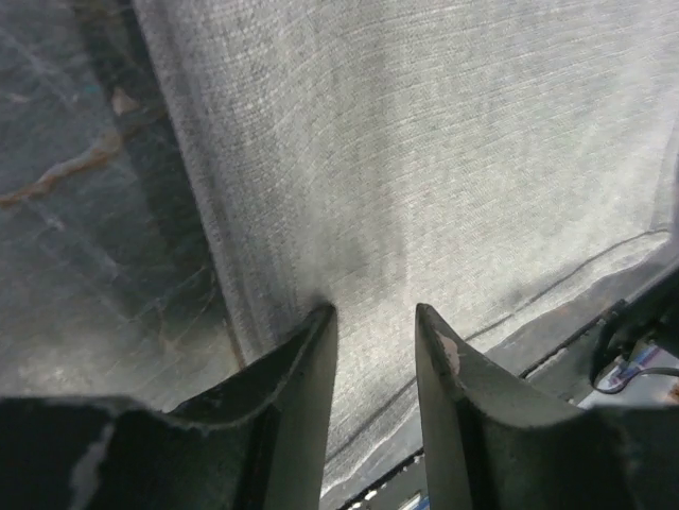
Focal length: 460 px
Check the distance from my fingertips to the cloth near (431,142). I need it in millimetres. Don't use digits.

fifty-seven millimetres

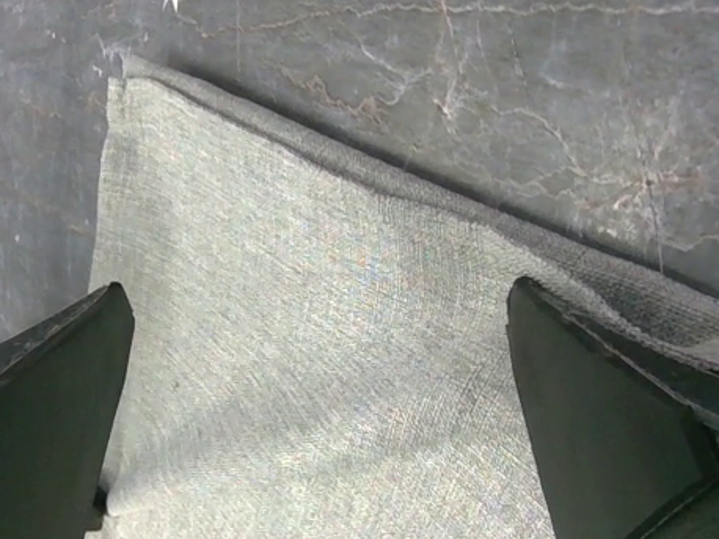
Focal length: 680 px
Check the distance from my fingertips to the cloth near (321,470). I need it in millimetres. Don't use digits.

ninety-one millimetres

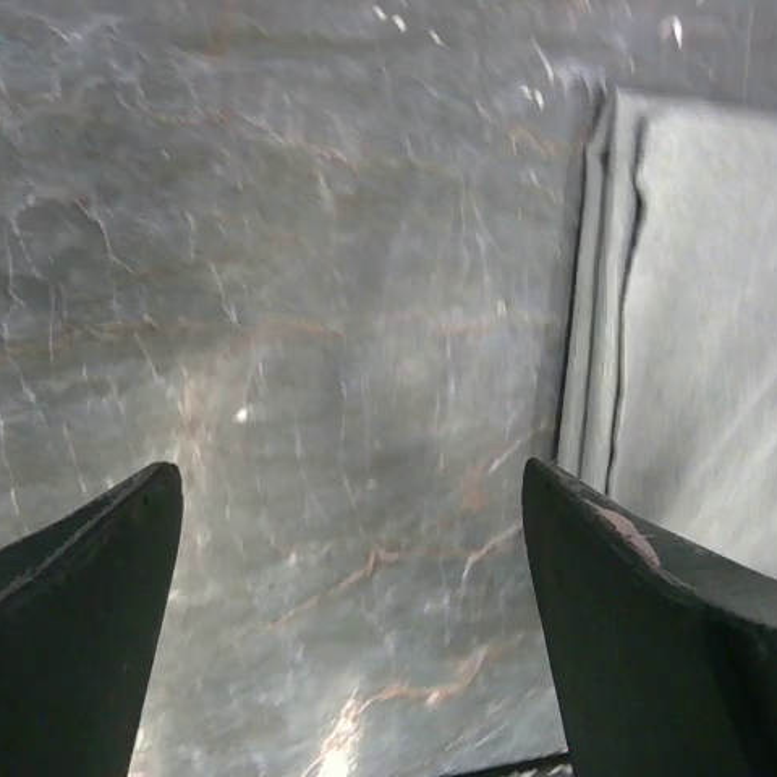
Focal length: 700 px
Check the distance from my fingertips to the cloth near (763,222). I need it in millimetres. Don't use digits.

two hundred seventy-two millimetres

